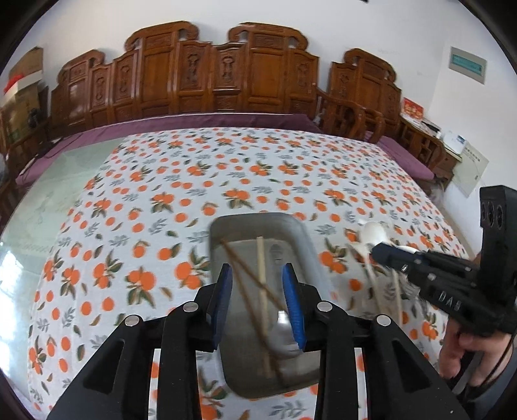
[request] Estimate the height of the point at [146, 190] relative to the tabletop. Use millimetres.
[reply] 0 millimetres.
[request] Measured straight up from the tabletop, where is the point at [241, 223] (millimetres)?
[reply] 40 millimetres.
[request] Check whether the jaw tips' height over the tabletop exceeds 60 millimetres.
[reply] Yes.
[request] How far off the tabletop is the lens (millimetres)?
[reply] 235 millimetres.
